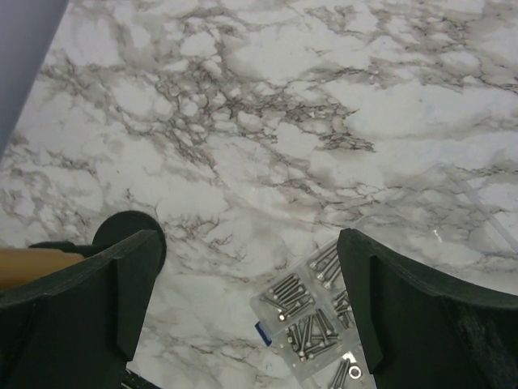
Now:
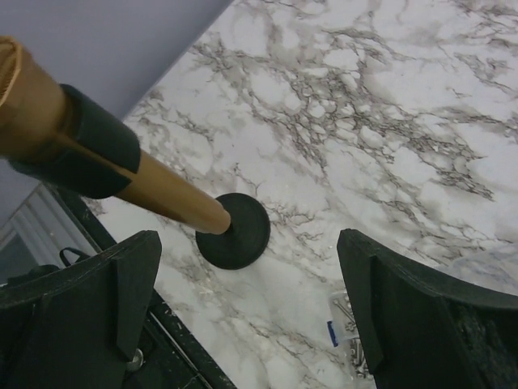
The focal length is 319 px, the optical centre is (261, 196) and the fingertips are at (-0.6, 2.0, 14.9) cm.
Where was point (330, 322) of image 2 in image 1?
[258, 323]
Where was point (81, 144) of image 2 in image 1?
out of view
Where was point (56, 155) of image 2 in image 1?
out of view
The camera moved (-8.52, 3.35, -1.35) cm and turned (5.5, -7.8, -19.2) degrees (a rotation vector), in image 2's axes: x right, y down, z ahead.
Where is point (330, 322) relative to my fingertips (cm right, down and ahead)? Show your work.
Match in image 1: (258, 323)
Lens distortion: small
Without the rotation = (258, 323) rotated by (-5.5, 7.8, 19.2) degrees = (253, 358)
Disparity in x = 253 - 330 = -77 px
Pixels from centre = 253 - 261 = -8 px
Depth = (focal length * move right - pixels from centre * move ahead) / disparity = (319 * (-8.52) - (-8) * (-1.35)) / (-77) = (-2717.88 - 10.8) / (-77) = -2728.68 / (-77) = 35.4 cm
Right of the camera ≈ 7.8 cm
Down from the camera ≈ 14.2 cm
From the fingertips = (right, down, depth) - fingertips = (7.8, 14.2, 35.4) - (-0.6, 2.0, 14.9) = (8.4, 12.2, 20.5) cm
Between the fingers? no
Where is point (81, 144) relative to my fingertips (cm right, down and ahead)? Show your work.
Match in image 1: out of view, so can't triangulate
Estimated depth ≈ 14.2 cm
Right of the camera = (x - centre x) * depth / focal length = (81 - 261) * 14.2 / 319 = -8.0 cm
Down from the camera = (y - centre y) * depth / focal length = (144 - 196) * 14.2 / 319 = -2.3 cm
From the fingertips = (right, down, depth) - fingertips = (-8.0, -2.3, 14.2) - (-0.6, 2.0, 14.9) = (-7.4, -4.3, -0.7) cm
Between the fingers? no
